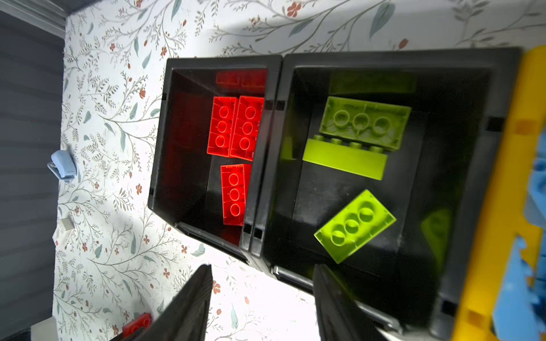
Q1. If the gripper is at the image centre, which way, right or left, must it move in the image to get away from the green brick at (364, 217)?
A. left B. right
A1. A.

Q2. If the photo is cropped starting at the upper edge, would the green brick at (364, 217) be removed before the red lego at (251, 104)?
A. yes B. no
A2. B.

Q3. Suppose the red lego at (251, 104) is dragged straight away from the green brick at (364, 217). Which way does it move in the camera's view, right or left?
A. right B. left
A3. B.

Q4. If objects were handed over in order from the top of the image to the bottom, which of the red lego at (251, 104) or the green brick at (364, 217) would be handed over first?
A. the green brick B. the red lego
A4. B.

Q5. To centre the black bin at (455, 85), which direction would be counterproductive to pan, left or right?
A. right B. left
A5. B.

